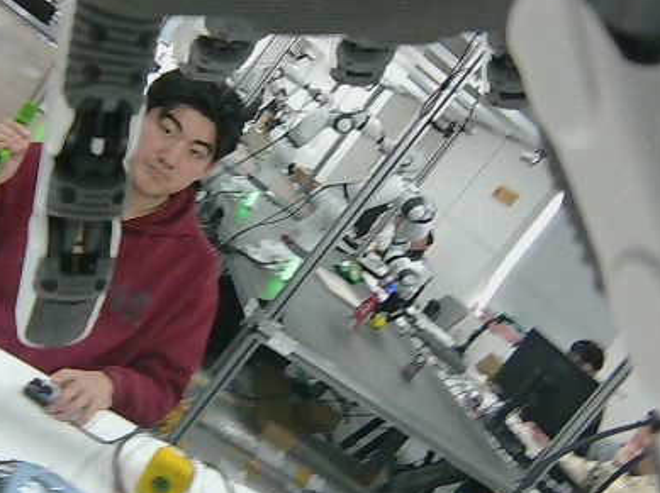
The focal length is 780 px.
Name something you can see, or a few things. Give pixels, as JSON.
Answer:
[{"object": "seated person", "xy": [112, 315]}]

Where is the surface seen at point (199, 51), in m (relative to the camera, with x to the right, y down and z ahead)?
(-0.029, -0.044, 0.173)

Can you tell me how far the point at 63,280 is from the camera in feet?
0.55

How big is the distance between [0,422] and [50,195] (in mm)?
848

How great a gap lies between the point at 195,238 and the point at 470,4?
1218 millimetres

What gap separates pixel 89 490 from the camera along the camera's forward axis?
0.89 m

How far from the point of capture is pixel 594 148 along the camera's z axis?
3.14 inches

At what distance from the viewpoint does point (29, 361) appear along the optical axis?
1.15 meters

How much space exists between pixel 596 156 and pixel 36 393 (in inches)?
38.79

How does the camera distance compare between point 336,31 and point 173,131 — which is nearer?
point 336,31

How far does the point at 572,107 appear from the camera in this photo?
0.08 meters

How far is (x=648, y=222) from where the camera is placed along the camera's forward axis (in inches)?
3.03

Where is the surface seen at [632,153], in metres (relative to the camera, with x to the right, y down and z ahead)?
(0.029, -0.009, 0.078)

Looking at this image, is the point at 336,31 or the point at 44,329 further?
the point at 44,329

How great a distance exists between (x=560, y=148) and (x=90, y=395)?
1.00 m

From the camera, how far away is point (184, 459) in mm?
956

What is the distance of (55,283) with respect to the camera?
16.6cm

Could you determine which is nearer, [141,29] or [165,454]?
[141,29]
